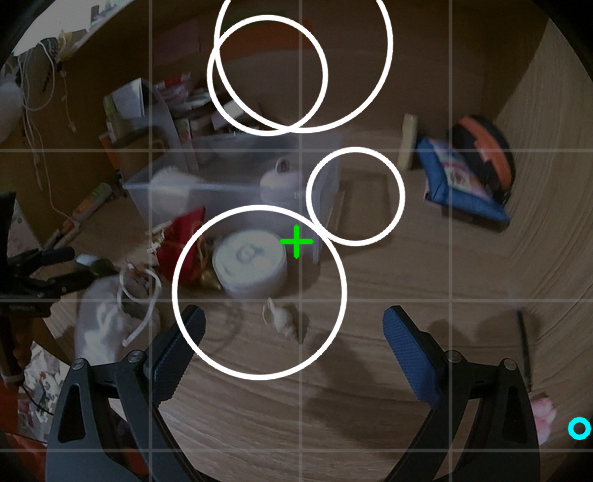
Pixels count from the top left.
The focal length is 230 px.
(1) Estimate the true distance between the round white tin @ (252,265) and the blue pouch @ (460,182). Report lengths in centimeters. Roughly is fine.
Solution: Roughly 26 cm
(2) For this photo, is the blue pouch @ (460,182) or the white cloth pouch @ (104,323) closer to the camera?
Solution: The white cloth pouch
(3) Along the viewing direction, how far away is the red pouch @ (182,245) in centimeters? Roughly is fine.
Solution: Roughly 20 cm
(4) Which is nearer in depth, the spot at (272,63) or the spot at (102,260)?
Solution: The spot at (102,260)
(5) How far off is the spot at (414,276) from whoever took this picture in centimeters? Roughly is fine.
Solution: Roughly 20 cm
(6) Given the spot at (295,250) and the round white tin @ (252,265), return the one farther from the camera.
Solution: The spot at (295,250)
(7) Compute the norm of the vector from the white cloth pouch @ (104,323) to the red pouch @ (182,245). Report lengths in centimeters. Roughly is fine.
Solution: Roughly 10 cm
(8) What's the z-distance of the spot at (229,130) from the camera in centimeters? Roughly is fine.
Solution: Roughly 37 cm
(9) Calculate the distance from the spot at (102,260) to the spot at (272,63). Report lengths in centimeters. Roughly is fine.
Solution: Roughly 42 cm
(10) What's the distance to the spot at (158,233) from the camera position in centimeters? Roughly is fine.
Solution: Roughly 27 cm
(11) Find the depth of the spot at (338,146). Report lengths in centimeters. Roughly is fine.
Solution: Roughly 25 cm
